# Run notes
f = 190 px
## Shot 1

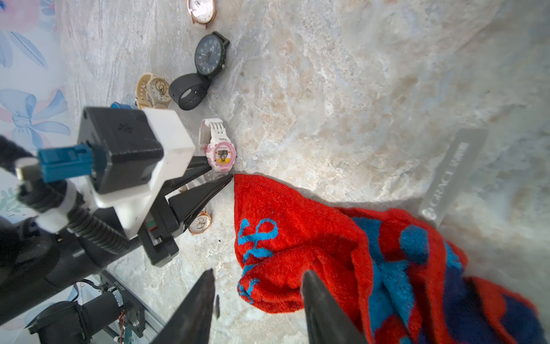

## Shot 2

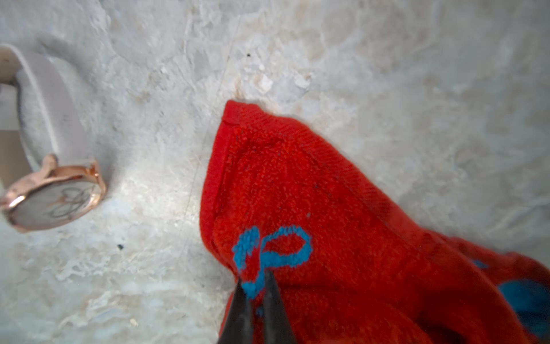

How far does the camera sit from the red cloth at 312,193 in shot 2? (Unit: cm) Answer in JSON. {"estimate_cm": 9.0}
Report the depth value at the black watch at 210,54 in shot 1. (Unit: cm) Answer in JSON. {"estimate_cm": 20.9}
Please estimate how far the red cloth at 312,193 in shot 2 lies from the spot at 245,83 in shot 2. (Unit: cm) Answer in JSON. {"estimate_cm": 5.6}
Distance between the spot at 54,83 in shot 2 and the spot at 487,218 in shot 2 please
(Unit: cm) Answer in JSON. {"estimate_cm": 20.4}
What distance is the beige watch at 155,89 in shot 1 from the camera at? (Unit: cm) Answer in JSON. {"estimate_cm": 24.8}
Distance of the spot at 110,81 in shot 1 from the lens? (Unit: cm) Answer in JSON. {"estimate_cm": 36.4}
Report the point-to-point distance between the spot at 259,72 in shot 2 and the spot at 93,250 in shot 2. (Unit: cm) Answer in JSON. {"estimate_cm": 11.8}
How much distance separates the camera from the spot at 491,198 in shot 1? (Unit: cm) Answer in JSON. {"estimate_cm": 11.7}
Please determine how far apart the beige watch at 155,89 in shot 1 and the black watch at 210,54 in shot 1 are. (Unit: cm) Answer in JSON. {"estimate_cm": 9.2}
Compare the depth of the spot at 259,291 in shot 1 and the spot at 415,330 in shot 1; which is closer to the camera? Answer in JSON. {"estimate": "spot at 415,330 in shot 1"}
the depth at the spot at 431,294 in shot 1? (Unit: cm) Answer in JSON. {"estimate_cm": 10.8}
